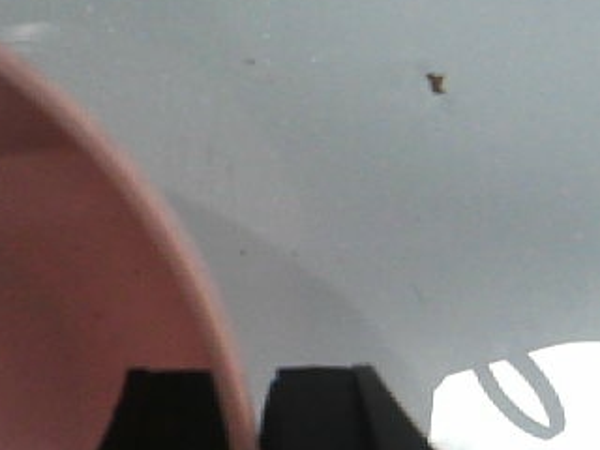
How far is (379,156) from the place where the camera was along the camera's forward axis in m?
0.175

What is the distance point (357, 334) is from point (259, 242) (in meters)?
0.026

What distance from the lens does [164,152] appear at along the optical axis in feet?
0.577

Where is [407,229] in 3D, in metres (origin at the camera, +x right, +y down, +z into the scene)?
(0.020, 0.001, 0.177)

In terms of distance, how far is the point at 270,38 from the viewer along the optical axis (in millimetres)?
173

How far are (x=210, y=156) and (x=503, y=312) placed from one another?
6.3cm

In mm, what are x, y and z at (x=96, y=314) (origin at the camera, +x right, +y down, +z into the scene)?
(-37, 16, 168)

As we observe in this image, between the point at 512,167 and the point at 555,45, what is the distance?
2.3cm

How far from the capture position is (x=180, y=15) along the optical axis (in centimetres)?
17.3

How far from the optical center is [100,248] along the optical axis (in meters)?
0.167

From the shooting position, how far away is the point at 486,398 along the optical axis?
181 millimetres

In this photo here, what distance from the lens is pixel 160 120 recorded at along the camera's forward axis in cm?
17.5

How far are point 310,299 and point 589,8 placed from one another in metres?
0.074

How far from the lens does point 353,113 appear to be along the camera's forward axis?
0.572 feet

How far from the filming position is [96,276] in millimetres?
168

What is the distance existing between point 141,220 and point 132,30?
0.121 feet

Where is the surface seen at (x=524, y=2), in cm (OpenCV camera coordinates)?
(4.1, -4.1, 17.1)

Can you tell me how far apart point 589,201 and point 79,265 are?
0.311 ft
